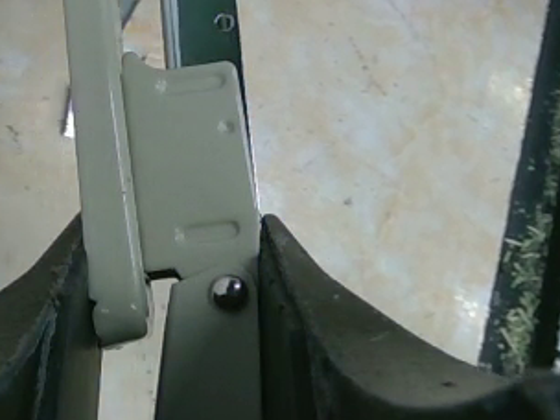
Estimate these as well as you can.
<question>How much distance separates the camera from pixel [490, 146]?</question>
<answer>37.8 cm</answer>
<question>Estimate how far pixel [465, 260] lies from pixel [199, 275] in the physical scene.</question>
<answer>25.8 cm</answer>
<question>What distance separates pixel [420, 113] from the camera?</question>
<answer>36.1 cm</answer>
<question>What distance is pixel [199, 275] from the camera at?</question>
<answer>11.9 cm</answer>
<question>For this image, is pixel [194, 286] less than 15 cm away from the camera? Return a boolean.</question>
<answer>true</answer>
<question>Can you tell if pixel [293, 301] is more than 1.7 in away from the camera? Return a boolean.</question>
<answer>true</answer>
